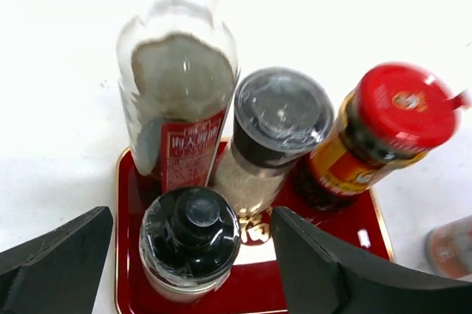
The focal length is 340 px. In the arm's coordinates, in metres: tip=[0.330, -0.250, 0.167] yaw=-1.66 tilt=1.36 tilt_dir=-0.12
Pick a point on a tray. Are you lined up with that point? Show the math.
Tray: pixel (250, 296)
Going straight down, the gripper lands at: (187, 222)
Error right in the picture ≈ 0.069 m
Error up in the picture ≈ -0.014 m
Picture right, in the arm's axes = (cos(yaw), sin(yaw)) = (cos(-1.66), sin(-1.66)) = (-0.089, -0.996)
Picture up, in the arm's axes = (-sin(yaw), cos(yaw)) = (0.996, -0.089)
Move = error right · picture right + error up · picture up = 0.069 · (-0.089, -0.996) + (-0.014) · (0.996, -0.089) = (-0.020, -0.067) m
New position = tip + move = (0.330, -0.250) + (-0.020, -0.067) = (0.310, -0.317) m
Distance to move = √((-0.020)² + (-0.067)²) = 0.070 m
Lined up (within 0.02 m)? 0.070 ≥ 0.02, so no
